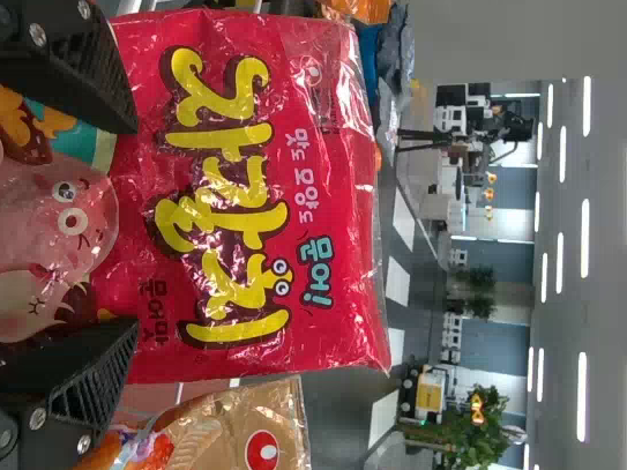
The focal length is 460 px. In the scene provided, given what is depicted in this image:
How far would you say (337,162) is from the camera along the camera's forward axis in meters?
0.187

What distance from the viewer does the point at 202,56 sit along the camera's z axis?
178 mm

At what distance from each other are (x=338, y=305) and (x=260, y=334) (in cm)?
3.3

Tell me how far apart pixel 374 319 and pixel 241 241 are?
63 millimetres

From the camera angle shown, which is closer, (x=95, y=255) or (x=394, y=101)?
(x=95, y=255)

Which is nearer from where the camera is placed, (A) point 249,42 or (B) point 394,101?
(A) point 249,42

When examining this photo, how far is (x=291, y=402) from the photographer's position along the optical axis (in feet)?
0.621

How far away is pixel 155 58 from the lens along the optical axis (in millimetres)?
175

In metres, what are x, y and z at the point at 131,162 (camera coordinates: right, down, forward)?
(-0.069, -0.028, 0.171)

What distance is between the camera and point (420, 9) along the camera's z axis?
1703 millimetres

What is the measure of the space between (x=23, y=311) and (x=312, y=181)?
11.4 centimetres

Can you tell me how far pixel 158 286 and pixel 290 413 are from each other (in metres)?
0.074

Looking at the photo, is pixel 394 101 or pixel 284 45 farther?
pixel 394 101

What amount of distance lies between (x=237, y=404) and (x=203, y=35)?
147mm

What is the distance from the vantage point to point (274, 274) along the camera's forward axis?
177 millimetres

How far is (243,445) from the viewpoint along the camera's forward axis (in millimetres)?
173

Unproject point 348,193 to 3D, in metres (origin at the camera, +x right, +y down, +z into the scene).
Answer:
(0.014, -0.017, 0.187)

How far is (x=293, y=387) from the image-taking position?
7.57 inches

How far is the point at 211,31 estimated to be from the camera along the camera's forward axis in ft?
0.591

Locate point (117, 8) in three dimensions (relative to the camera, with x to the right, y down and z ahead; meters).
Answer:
(-0.126, -0.146, 0.285)

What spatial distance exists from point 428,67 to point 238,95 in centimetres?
199.4
